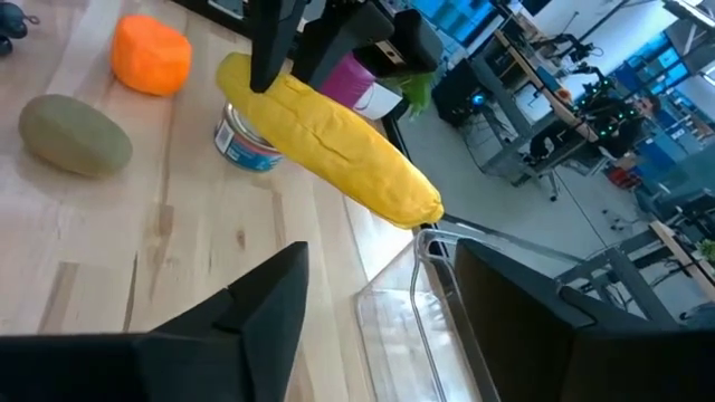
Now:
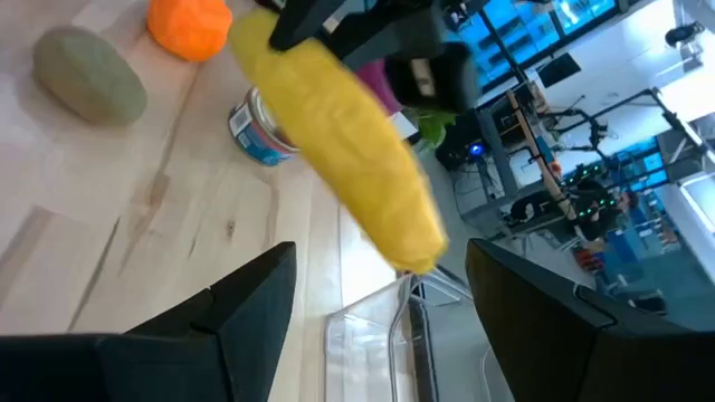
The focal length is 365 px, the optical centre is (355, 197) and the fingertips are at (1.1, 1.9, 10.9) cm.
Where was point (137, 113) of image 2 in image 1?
[126, 157]
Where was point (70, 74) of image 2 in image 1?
[57, 139]
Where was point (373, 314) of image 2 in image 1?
[400, 282]
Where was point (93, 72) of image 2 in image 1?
[75, 132]
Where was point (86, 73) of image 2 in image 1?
[70, 134]
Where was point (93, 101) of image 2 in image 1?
[85, 158]
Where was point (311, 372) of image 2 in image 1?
[351, 351]
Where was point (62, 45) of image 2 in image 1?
[44, 117]
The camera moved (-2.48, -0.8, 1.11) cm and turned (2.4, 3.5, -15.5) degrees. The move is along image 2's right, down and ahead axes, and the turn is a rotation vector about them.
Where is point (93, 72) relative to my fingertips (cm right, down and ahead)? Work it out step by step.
In image 1: (75, 132)
Lens distortion: small
Corrected for the turn = (75, 132) rotated by (-2.4, -3.5, 15.5) degrees = (69, 67)
Shift in x = 69 − 93 = -24 px
Pixels from centre = 69 − 355 = -286 px
Depth = (focal length × move right − pixels from centre × move ahead) ÷ shift = (365 × (-2.48) − (-286) × 1.11) ÷ (-24) = (-905.2 − (-317.46)) ÷ (-24) = -587.74 ÷ (-24) = 24.5 cm
Right of the camera ≈ -17.9 cm
Down from the camera ≈ -8.5 cm
From the fingertips = (right, down, depth) − fingertips = (-17.9, -8.5, 24.5) − (1.1, 1.9, 10.9) = (-19.0, -10.4, 13.6) cm
Between the fingers? no
